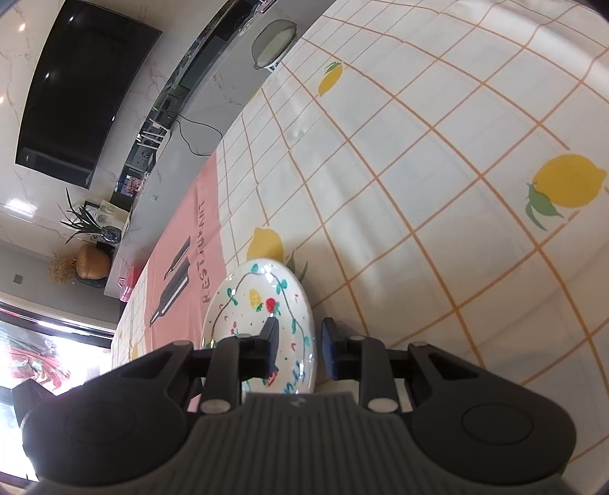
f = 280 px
the depth at the dark screen at <84, 88>? (Unit: inches) Answer: Around 42.4 inches
Please verify whether the lens is less than 4 inches from the lemon-check cloth at <438, 183>. Reply YES or NO. Answer: NO
Camera distance of the point at <379, 133>? (Unit: inches) Answer: Around 7.1 inches
What's the range from the camera to the point at <447, 175>? (Unit: inches) Answer: Around 5.4 inches
I'm trying to tell which is farther from the camera, the point at <340, 84> or the point at <103, 121>. Answer: The point at <103, 121>
For this image, is the camera closer to the point at <286, 297> or not, when compared with the point at <106, 110>? Reply YES or NO. Answer: YES
What's the camera's distance to the point at <476, 317>? (Unit: inches) Answer: Around 4.3 inches
How distant is the point at <106, 110> from the lemon-check cloth at <438, 183>? (Unit: inches) Answer: Around 73.4 inches
